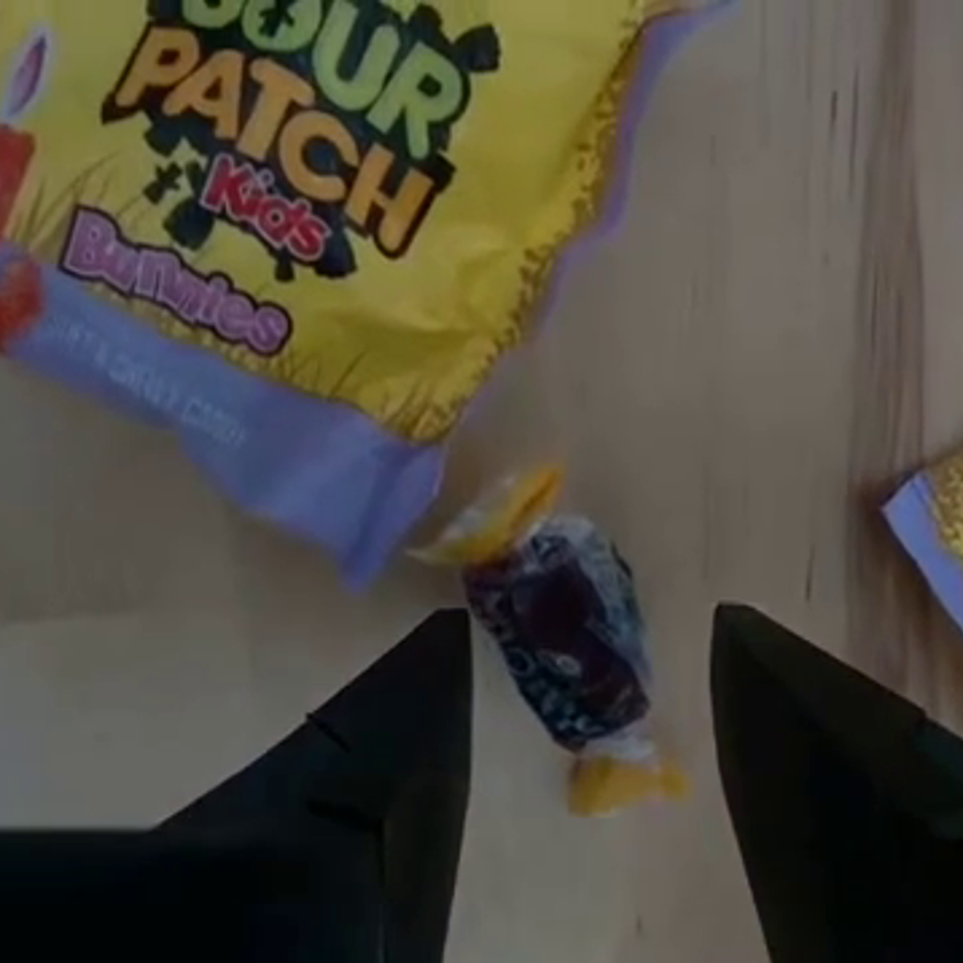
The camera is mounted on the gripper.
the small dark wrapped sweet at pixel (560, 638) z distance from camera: 10.7 cm
